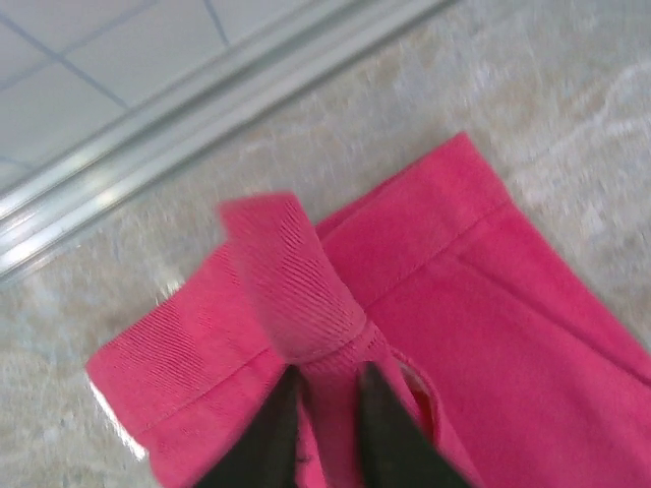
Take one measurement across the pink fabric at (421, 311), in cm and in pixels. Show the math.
Actual span ≈ 22.5 cm
Edges: (154, 311), (606, 311)
Span in the image = 606 - 154 = 452 px
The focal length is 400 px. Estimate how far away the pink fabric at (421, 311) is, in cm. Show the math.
Distance = focal length × actual span / span in the image = 400 × 22.5 / 452 = 19.9 cm
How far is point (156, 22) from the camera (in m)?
0.171
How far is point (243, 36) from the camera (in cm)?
20.2
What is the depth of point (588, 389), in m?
0.193
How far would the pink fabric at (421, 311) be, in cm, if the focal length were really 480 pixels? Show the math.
Distance = focal length × actual span / span in the image = 480 × 22.5 / 452 = 23.9 cm
